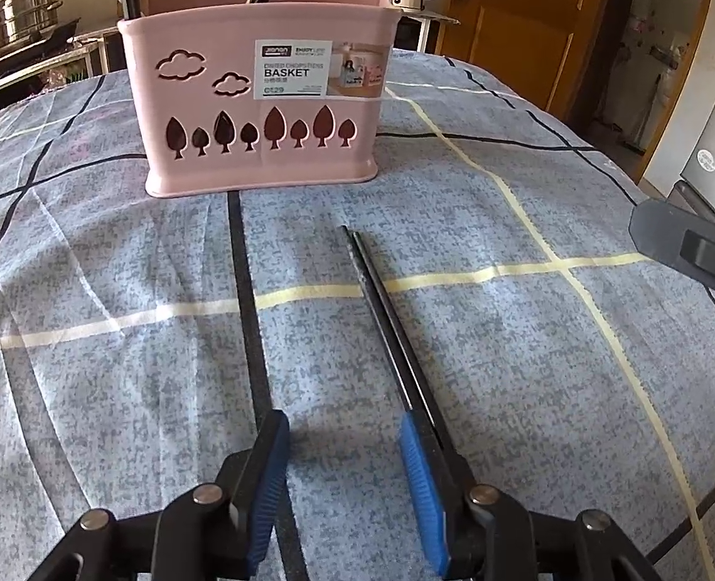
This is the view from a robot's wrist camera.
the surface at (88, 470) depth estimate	9.7 cm
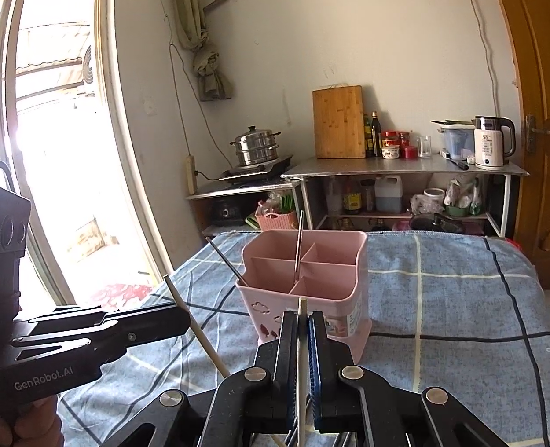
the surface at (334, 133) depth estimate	152.7 cm
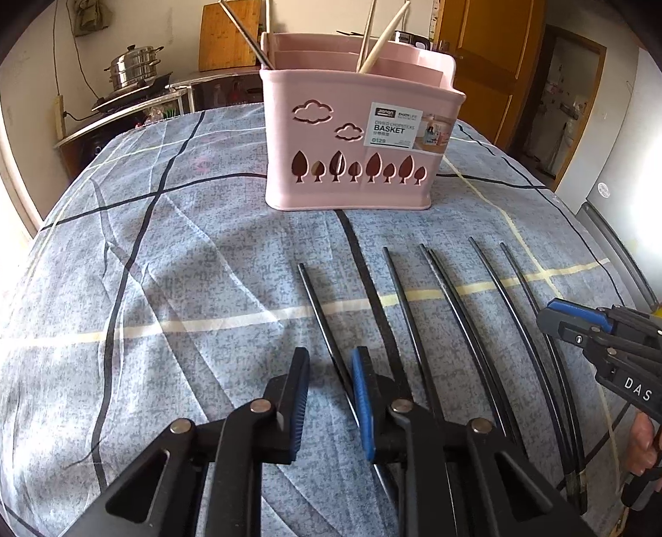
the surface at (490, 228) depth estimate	21.2 cm
